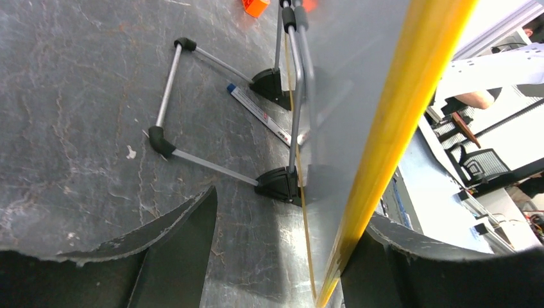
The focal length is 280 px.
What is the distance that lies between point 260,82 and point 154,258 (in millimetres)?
289

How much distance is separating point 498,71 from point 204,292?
1.936ft

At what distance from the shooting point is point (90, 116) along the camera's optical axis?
7.36 inches

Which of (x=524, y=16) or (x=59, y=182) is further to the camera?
(x=524, y=16)

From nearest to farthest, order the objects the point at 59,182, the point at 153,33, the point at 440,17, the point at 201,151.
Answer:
the point at 440,17, the point at 59,182, the point at 201,151, the point at 153,33

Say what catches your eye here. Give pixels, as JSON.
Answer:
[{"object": "wire stand", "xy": [168, 83]}]

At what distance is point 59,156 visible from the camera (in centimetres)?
16.1

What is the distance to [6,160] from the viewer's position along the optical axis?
14.4 cm

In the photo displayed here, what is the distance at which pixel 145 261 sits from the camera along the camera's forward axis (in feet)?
0.237

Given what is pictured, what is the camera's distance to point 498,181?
3.243 metres

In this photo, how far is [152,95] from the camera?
23.4 centimetres

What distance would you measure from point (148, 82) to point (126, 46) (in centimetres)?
4.0

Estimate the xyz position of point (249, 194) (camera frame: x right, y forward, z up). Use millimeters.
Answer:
(-24, 251, -36)

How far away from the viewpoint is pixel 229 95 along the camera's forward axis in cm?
31.3

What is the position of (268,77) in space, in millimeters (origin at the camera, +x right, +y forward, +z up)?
(-10, 338, 94)

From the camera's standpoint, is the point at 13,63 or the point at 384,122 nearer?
the point at 384,122

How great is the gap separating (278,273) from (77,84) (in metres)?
0.205

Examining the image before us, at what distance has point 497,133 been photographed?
3.524 metres
